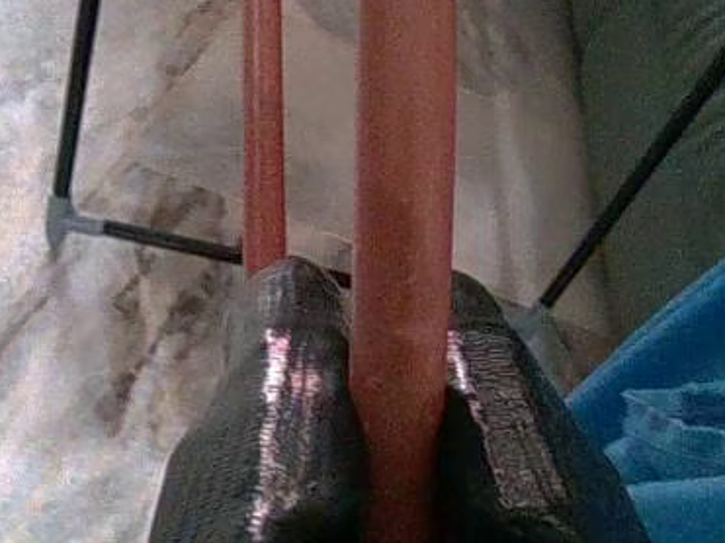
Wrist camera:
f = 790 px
I want to know how far the surface at (413,198) is from the camera. [centimetres]
6.2 cm
I want to know how far the surface at (352,446) is from the camera. [centimetres]
6.0 cm
I want to know how far the surface at (585,139) is from the camera. [centimetres]
113.6 cm
I want to know how far the surface at (428,334) is from the camera. [centimetres]
6.3 cm
I want to know how far the surface at (100,358) is from the camera. [centimetres]
74.9 cm
I want to know how far the surface at (426,98) is from the camera. [centimetres]
6.2 cm
Estimate the camera's range to the surface at (126,526). [centimetres]
69.5 cm
Can you measure the surface at (126,526) to the surface at (428,334) (centimetres)?
70.5 cm
